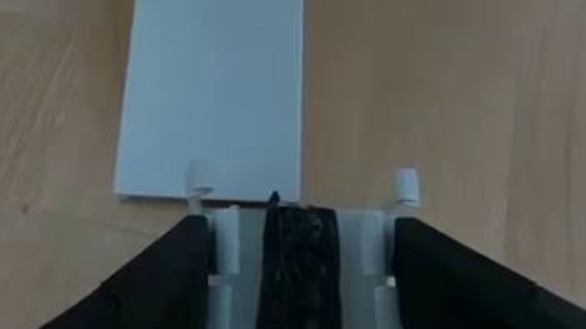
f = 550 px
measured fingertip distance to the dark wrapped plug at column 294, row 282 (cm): 1
